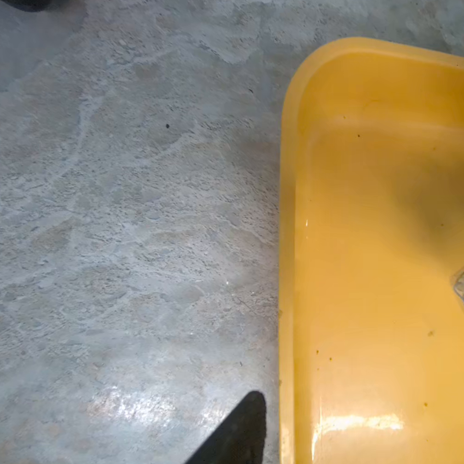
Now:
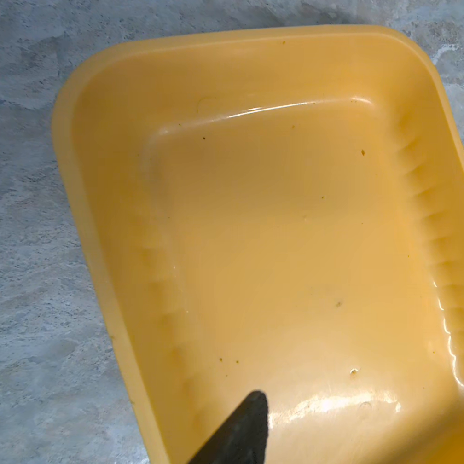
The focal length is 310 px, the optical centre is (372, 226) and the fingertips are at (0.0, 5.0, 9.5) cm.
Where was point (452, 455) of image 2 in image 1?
out of view
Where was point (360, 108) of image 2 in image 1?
out of view
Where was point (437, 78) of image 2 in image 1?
out of view
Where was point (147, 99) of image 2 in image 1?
[337, 88]
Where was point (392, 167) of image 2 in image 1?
out of view
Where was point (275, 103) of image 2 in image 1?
[426, 122]
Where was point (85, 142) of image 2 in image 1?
[296, 116]
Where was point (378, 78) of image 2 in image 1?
out of view
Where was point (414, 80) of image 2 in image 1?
out of view
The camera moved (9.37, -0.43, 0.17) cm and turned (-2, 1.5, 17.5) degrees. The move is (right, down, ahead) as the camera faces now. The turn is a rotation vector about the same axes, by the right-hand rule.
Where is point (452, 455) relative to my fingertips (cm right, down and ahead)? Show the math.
Same point in image 1: out of view, so can't triangulate
Estimated depth ≈ 26.7 cm
Right of the camera ≈ 6.9 cm
Down from the camera ≈ 18.5 cm
From the fingertips = (right, down, depth) − fingertips = (6.9, 18.5, 26.7) − (0.0, 5.0, 9.5) = (6.9, 13.5, 17.2) cm
Between the fingers? no
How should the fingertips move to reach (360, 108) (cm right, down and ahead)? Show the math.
Same point in image 1: out of view, so can't triangulate
Estimated depth ≈ 29.7 cm
Right of the camera ≈ -1.1 cm
Down from the camera ≈ -10.6 cm
From the fingertips = (right, down, depth) − fingertips = (-1.1, -10.6, 29.7) − (0.0, 5.0, 9.5) = (-1.1, -15.6, 20.2) cm
Between the fingers? no
